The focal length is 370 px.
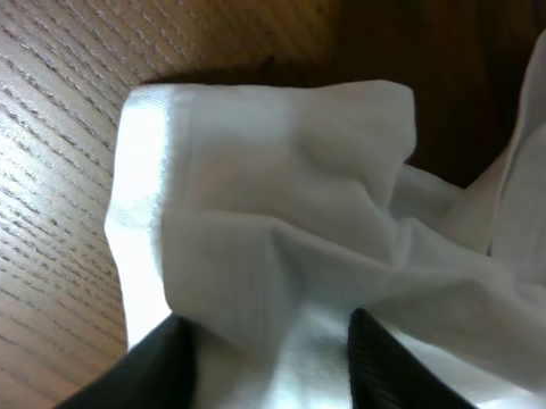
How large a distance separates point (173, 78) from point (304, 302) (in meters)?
0.07

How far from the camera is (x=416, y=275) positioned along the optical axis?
0.09 m

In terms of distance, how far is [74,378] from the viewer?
13.2 centimetres

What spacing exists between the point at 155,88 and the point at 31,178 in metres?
0.04

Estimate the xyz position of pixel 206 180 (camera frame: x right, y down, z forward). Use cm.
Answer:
(-1.5, -0.6, 8.6)

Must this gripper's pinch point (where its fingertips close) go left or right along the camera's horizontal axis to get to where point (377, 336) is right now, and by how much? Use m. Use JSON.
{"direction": "right", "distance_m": 0.022}

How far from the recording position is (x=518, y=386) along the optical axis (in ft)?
0.32

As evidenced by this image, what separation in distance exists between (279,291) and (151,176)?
0.04m

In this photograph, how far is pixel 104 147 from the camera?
99 mm

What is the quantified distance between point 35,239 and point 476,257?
4.94 inches

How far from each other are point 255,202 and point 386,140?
0.03 m

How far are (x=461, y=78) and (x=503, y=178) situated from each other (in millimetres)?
33

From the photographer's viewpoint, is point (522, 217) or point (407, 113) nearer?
point (407, 113)

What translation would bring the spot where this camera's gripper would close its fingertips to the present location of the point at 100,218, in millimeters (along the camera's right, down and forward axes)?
(-50, -30, 13)

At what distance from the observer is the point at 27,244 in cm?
10.6

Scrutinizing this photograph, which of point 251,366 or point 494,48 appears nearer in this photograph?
point 251,366

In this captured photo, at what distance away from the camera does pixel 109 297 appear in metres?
0.12

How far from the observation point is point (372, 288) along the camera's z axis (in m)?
0.09

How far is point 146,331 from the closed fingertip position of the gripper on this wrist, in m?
0.04

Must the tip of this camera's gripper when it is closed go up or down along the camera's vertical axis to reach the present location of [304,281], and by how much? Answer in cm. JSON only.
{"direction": "up", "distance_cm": 1.7}

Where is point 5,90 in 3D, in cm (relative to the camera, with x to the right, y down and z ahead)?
(-6.5, -2.8, 8.8)

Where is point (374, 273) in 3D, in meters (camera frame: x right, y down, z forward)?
(0.023, 0.016, 0.085)

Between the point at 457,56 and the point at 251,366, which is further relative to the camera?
the point at 457,56

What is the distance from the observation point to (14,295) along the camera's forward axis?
0.369 feet

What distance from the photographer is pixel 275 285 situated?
0.263ft
